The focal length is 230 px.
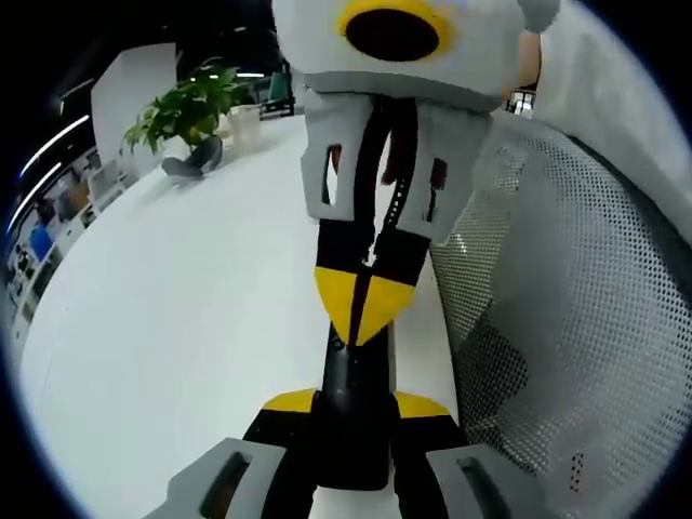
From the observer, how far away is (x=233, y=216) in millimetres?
271

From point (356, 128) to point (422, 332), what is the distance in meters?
0.135

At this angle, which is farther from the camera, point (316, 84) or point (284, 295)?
point (284, 295)

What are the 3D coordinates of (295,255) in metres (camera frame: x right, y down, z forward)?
(-0.060, -0.023, 0.213)

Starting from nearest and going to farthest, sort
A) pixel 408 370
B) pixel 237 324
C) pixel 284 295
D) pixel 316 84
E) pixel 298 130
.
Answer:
pixel 316 84 → pixel 408 370 → pixel 237 324 → pixel 284 295 → pixel 298 130

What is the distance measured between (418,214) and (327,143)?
0.169 feet

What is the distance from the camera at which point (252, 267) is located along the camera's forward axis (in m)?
0.202

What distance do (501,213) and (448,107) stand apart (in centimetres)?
13.2

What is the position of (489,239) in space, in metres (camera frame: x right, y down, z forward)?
(0.117, -0.035, 0.178)

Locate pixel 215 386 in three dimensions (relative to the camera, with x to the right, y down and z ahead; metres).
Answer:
(-0.099, 0.075, 0.124)

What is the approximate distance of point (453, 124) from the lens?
73mm

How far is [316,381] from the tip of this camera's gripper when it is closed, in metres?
0.029

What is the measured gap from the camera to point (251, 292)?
182 millimetres

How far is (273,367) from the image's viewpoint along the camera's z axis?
13.8 cm

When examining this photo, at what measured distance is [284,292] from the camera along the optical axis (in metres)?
0.182

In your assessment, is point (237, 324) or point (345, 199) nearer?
point (345, 199)

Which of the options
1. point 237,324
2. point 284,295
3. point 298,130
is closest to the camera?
point 237,324

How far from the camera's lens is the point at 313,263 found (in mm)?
206

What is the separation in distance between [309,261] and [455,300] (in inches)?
5.60

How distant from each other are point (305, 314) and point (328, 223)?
3.49 inches

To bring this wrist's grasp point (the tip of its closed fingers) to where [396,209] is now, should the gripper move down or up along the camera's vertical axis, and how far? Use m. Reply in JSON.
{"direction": "up", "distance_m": 0.082}

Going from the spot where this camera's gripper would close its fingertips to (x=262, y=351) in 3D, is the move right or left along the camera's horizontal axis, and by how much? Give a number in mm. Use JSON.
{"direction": "left", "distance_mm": 65}

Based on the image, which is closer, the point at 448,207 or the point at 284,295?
the point at 448,207

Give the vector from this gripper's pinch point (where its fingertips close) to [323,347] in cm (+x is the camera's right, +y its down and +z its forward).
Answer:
(-2.1, -0.4, 2.6)

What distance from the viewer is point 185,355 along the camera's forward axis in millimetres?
136

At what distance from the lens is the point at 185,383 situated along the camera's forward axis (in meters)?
0.121

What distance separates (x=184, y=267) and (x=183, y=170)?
0.317m
